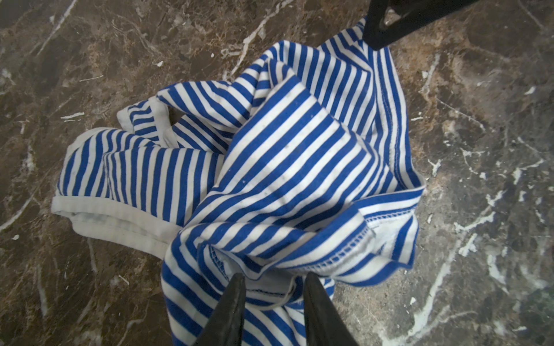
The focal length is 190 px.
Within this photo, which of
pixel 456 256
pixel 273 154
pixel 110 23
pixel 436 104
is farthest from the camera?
pixel 110 23

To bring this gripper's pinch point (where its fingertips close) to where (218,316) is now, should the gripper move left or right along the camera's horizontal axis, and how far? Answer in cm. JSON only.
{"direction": "left", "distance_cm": 1.9}

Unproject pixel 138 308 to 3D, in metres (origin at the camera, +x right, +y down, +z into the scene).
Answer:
(-0.114, 0.107, 0.163)

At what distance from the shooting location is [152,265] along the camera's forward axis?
169 mm

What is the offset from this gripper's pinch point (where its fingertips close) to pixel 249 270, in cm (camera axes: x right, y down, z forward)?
(-1.5, 0.4, 1.9)

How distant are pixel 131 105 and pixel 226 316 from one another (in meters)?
0.197

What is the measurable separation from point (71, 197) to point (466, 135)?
33.8 cm

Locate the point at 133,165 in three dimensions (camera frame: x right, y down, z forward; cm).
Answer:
(-10.7, -0.5, 14.7)

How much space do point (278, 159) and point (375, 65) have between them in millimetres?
134

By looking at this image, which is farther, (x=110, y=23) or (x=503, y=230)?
(x=110, y=23)

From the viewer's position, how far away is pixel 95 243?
6.97 inches

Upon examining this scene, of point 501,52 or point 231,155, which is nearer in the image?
point 231,155

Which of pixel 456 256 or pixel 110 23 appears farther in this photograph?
pixel 110 23

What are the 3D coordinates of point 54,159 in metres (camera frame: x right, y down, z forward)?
(-0.223, -0.012, 0.195)

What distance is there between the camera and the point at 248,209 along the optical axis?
0.118m

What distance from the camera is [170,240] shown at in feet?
0.453

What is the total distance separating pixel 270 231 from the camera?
0.105 m

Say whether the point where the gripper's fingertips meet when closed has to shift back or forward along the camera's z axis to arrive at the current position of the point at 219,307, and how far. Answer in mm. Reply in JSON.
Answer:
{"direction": "back", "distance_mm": 24}

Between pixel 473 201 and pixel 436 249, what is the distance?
1.89 inches

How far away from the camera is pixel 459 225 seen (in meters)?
0.154

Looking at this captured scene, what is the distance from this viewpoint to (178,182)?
143 mm

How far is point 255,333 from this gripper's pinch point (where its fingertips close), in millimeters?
42

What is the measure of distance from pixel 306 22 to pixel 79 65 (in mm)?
249

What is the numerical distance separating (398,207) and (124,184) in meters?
0.192

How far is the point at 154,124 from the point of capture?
0.599ft

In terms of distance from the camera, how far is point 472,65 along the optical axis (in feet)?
0.576

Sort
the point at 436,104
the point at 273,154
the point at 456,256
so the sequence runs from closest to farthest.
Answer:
the point at 273,154, the point at 456,256, the point at 436,104
